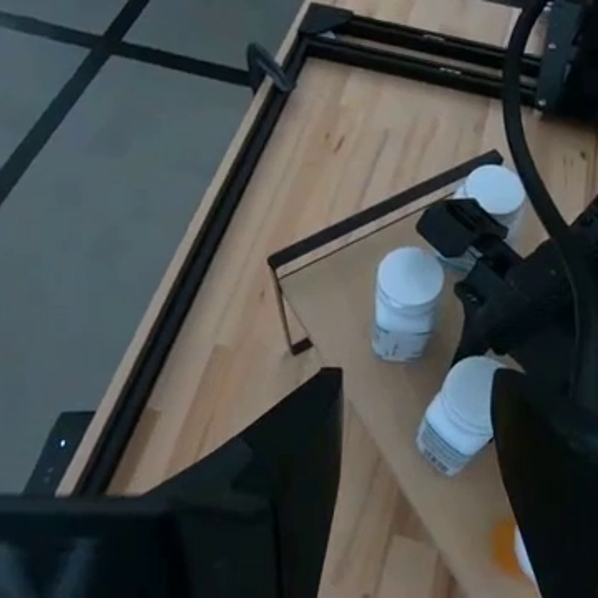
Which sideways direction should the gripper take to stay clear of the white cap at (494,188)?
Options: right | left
left
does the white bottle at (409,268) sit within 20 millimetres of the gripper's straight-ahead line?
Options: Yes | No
No
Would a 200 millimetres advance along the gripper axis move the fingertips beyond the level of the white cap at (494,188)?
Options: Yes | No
No
